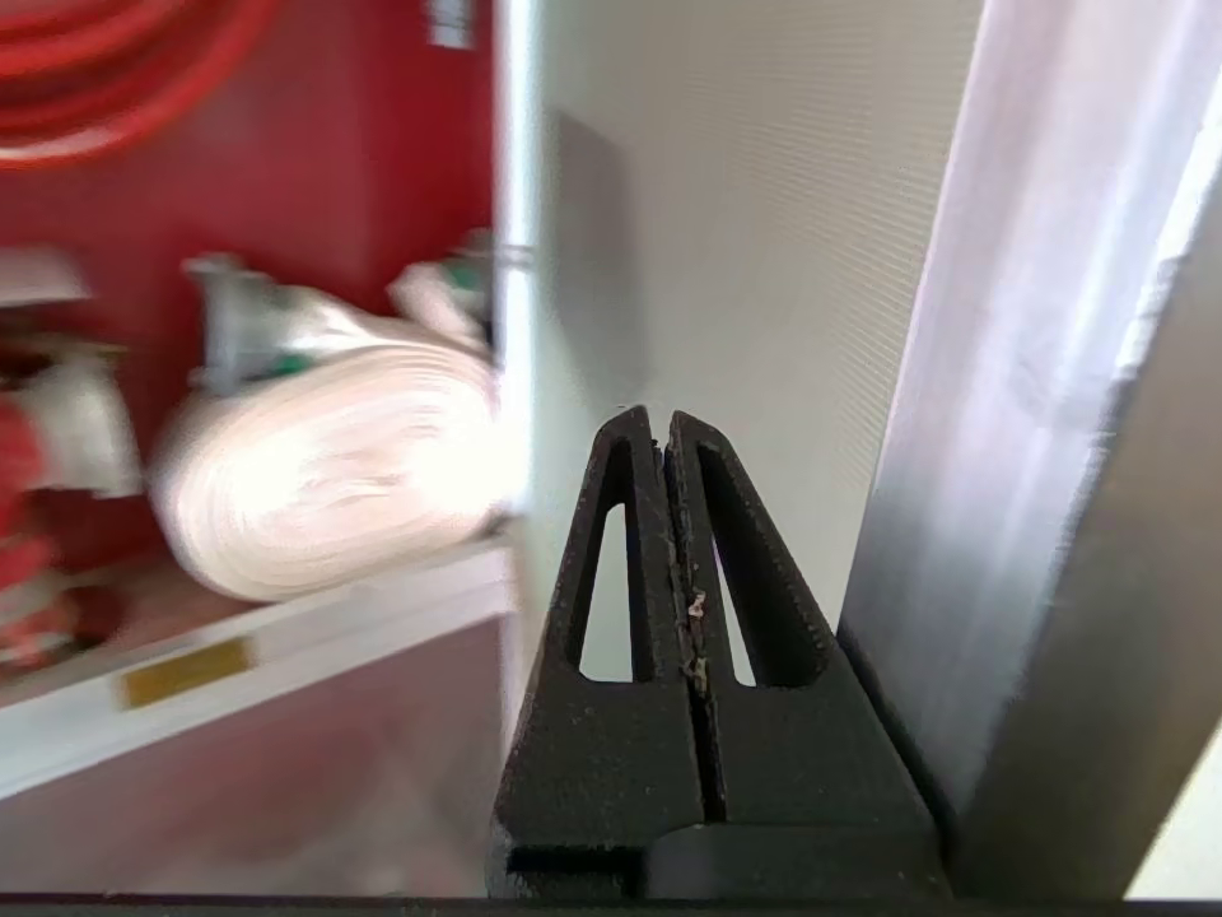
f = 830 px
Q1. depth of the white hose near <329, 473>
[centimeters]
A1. I'd say 66.5 centimeters.

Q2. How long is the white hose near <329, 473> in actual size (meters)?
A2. I make the white hose near <329, 473> about 0.274 meters.

